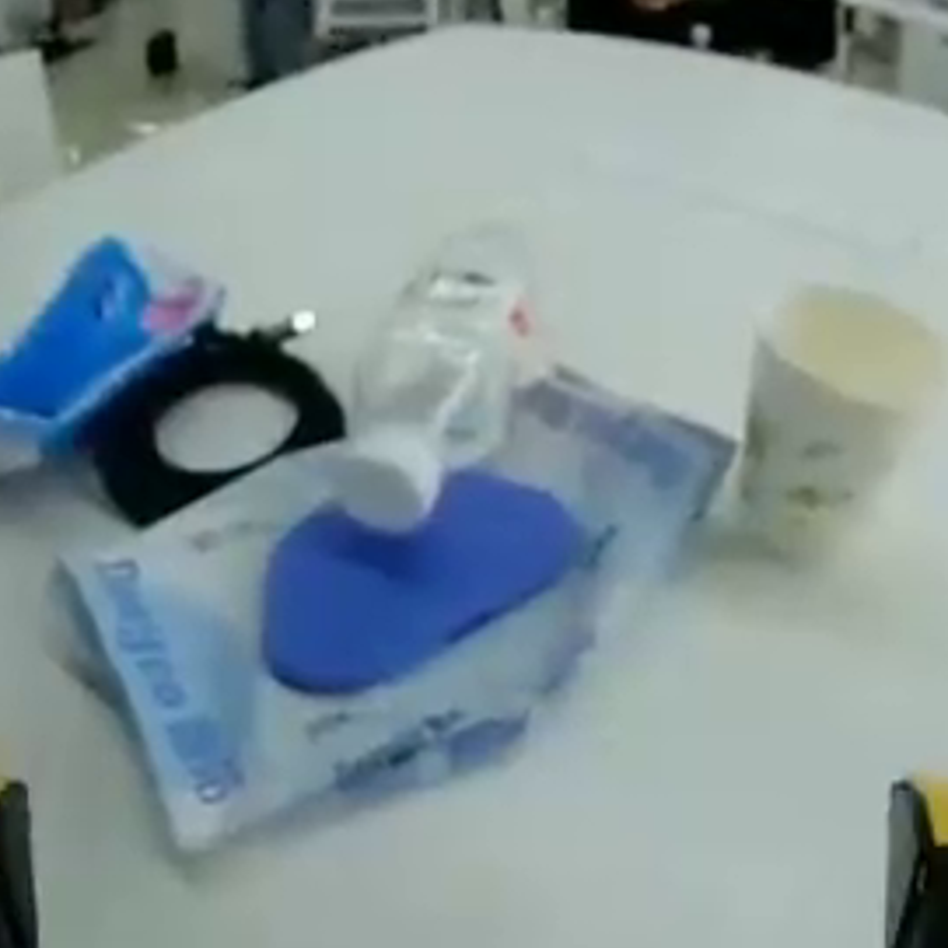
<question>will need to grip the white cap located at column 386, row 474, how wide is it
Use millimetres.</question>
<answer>34 millimetres.</answer>
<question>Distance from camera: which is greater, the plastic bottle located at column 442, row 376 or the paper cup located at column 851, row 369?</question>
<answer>The plastic bottle.</answer>
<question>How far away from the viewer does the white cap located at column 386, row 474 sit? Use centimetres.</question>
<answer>22.2 centimetres.</answer>
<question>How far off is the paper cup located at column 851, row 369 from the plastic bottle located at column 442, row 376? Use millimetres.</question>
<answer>134 millimetres.</answer>
